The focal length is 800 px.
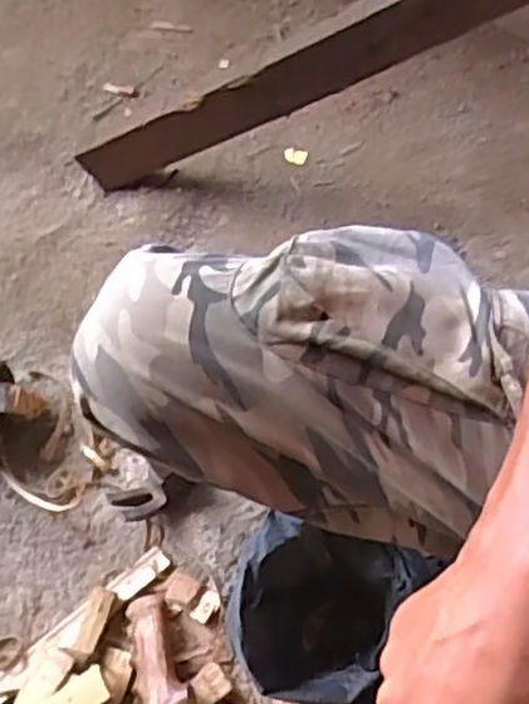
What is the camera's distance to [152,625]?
76.1 centimetres

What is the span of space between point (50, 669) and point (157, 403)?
1.396ft

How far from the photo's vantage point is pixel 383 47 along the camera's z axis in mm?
764

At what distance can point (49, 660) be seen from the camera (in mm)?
748

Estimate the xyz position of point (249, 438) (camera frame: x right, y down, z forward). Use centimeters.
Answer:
(-0.8, 4.9, 44.6)

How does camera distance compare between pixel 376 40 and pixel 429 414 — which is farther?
pixel 376 40

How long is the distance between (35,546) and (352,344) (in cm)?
53.8

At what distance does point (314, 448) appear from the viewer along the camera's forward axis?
1.479ft

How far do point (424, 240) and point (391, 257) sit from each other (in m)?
0.029

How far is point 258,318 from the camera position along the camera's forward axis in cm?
43.9

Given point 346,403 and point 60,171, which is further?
point 60,171

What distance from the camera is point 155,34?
3.477 feet

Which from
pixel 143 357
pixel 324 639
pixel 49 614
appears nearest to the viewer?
pixel 143 357

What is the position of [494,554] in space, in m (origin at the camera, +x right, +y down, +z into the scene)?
(0.096, 0.085, 0.324)

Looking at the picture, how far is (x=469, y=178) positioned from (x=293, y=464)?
22.93 inches

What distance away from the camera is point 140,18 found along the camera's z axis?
3.535 feet

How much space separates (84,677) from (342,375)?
448mm

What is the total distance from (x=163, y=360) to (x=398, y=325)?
13.0cm

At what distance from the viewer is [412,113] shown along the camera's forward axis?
98.5cm

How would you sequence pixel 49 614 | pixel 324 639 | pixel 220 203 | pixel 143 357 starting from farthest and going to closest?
pixel 220 203
pixel 49 614
pixel 324 639
pixel 143 357

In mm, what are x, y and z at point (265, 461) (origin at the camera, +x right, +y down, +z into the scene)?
(1, 63, 457)

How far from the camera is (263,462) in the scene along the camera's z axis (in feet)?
1.498

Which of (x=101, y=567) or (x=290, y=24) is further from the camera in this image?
(x=290, y=24)
